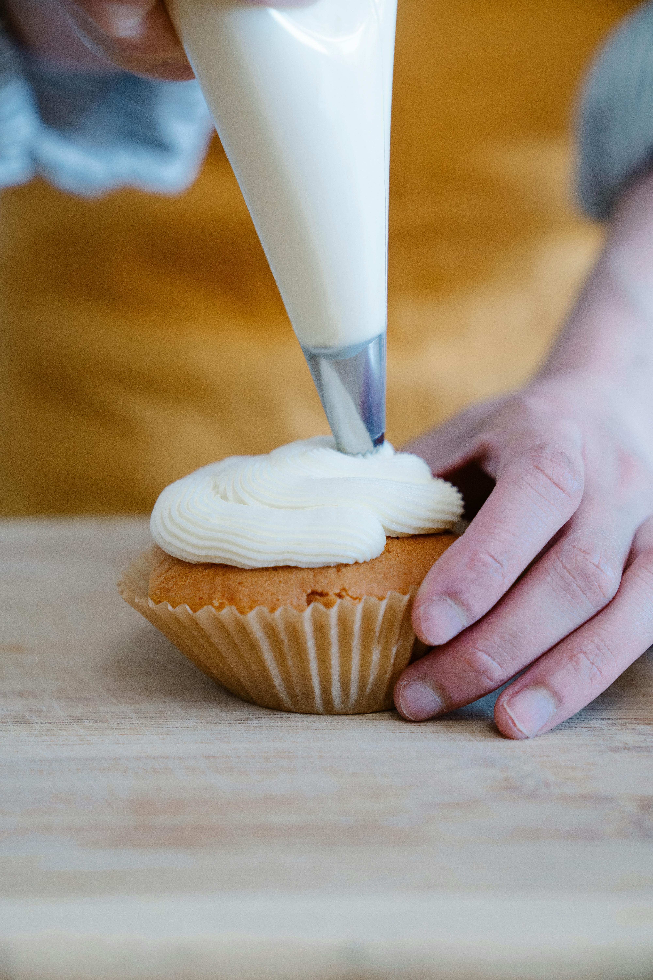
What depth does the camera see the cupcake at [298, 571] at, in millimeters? 228 mm
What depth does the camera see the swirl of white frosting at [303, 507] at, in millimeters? 230 mm
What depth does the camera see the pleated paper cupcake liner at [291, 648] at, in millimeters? 226 mm
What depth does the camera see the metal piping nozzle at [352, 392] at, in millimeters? 236 mm
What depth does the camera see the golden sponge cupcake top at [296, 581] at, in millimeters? 227 mm
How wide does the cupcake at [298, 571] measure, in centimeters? 6.8 cm
